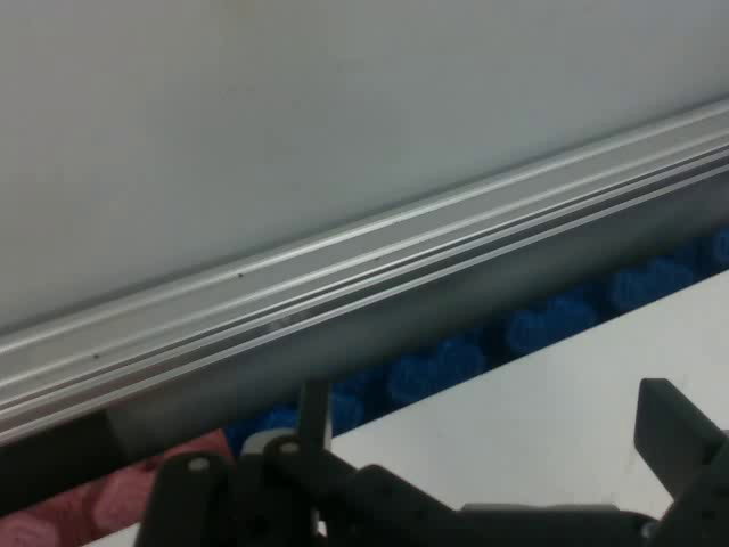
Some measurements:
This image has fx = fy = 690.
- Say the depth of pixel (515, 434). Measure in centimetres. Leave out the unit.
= 47.0
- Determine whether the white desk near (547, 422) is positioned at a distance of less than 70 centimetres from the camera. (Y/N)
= Y
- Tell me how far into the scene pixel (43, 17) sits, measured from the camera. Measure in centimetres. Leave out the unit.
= 36.2
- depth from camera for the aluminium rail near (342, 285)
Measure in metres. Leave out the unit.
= 0.550
